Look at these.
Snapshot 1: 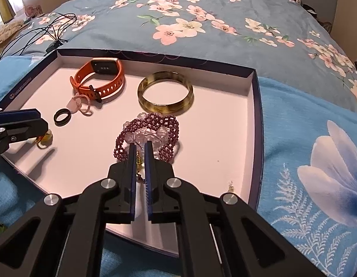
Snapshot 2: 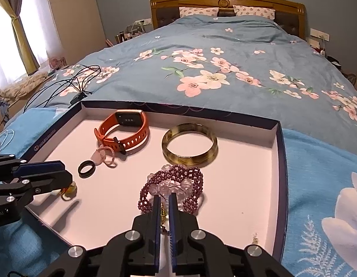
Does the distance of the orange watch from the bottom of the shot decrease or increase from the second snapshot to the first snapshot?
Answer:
increase
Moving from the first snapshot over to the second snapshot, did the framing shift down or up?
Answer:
up
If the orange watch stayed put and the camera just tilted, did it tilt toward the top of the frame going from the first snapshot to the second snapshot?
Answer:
yes
